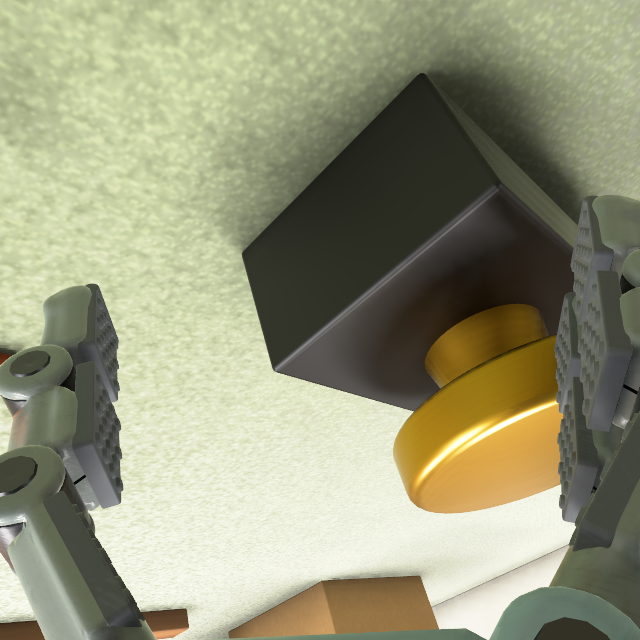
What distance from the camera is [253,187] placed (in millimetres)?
197

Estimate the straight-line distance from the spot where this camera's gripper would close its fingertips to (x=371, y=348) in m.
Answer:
0.051

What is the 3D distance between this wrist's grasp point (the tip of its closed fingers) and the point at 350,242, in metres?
0.038

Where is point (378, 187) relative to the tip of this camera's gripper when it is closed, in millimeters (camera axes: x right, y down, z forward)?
(14, -35, 31)

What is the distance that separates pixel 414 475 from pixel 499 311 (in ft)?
0.200

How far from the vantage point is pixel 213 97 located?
0.549 ft

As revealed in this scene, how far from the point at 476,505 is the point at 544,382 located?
76 mm

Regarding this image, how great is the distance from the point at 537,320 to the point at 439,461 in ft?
0.213

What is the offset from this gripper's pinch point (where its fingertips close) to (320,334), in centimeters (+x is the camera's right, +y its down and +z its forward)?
(-0.3, 1.0, 3.2)

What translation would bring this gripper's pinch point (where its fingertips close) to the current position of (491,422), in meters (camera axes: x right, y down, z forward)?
(0.042, 0.032, 0.008)

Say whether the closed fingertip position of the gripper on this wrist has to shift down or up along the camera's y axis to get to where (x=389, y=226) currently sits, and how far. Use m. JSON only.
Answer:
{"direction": "up", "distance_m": 0.022}

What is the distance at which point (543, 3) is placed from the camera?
173 mm

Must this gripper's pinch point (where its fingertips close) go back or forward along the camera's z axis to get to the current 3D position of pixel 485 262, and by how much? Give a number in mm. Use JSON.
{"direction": "forward", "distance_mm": 26}

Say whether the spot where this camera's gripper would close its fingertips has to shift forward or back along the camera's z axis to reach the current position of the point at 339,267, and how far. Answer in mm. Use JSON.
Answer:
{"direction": "forward", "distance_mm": 33}

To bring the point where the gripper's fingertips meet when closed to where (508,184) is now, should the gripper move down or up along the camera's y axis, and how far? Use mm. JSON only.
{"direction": "up", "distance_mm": 31}

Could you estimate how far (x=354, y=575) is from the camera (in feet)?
2.281

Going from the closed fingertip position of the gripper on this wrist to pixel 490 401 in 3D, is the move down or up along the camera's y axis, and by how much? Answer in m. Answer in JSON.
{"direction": "down", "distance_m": 0.027}

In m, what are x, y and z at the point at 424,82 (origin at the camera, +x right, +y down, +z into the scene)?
(0.031, -0.071, 0.175)

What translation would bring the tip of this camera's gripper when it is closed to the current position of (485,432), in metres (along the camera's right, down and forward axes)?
(0.040, 0.035, 0.009)

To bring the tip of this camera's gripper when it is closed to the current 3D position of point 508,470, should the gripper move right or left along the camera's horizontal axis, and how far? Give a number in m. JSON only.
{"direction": "right", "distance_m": 0.056}
